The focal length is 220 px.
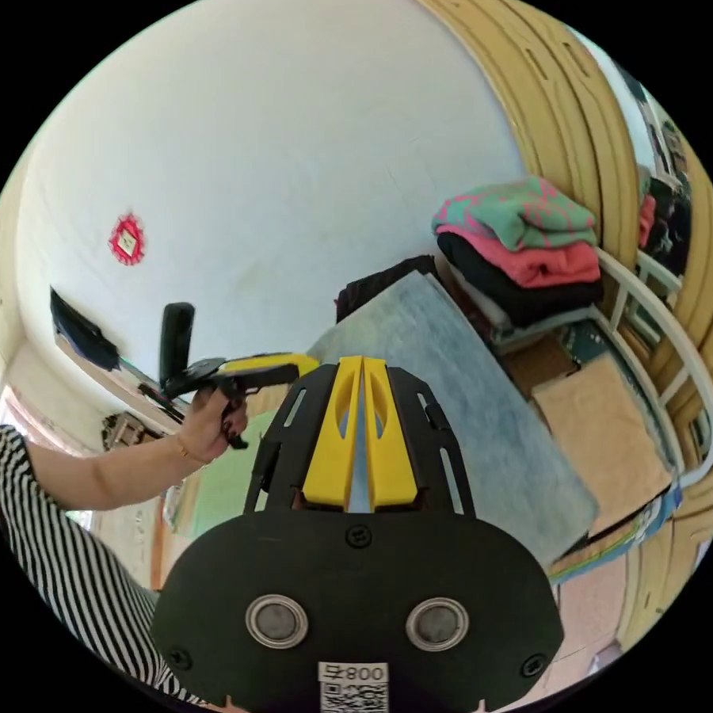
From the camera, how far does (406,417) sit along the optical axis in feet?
0.264

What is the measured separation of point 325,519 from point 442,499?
34mm

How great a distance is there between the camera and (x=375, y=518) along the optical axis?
4.7 cm

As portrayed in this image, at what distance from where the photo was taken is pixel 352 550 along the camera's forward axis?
40 millimetres

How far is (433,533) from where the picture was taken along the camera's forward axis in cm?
4.2

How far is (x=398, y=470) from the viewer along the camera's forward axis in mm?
64

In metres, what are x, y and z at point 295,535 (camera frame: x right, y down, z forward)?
(-0.015, 0.043, 0.042)

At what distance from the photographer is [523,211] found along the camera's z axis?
0.155m

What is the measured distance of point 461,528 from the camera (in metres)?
0.042

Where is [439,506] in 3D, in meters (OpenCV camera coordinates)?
(0.024, 0.043, 0.053)

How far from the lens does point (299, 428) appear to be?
76 millimetres

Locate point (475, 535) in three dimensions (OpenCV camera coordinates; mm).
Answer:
(30, 45, 40)

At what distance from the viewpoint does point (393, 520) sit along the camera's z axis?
0.150 ft
